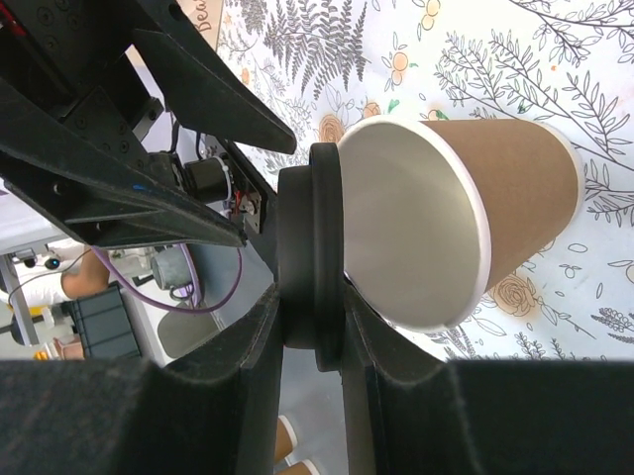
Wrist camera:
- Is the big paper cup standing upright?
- no, it's on its side
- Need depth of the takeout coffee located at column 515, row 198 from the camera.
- 13.6 centimetres.
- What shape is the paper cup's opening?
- The cup's opening is round.
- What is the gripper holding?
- a black lid
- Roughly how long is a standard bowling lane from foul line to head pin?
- about 18 metres (60 feet)
